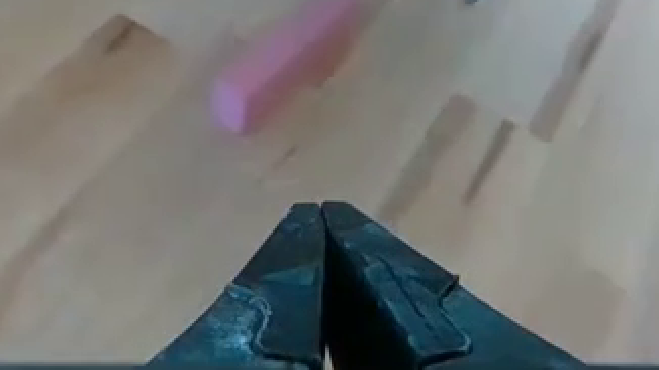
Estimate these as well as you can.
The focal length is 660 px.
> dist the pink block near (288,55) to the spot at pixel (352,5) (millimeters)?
I get 45 millimeters.
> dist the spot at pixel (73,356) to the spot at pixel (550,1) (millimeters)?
I get 259 millimeters.
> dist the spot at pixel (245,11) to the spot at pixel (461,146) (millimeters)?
I get 106 millimeters.
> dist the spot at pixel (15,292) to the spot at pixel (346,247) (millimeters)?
I get 151 millimeters.
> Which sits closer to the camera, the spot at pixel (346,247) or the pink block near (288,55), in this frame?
the spot at pixel (346,247)
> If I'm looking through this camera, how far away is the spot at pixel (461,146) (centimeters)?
It's 26.3 centimeters away.
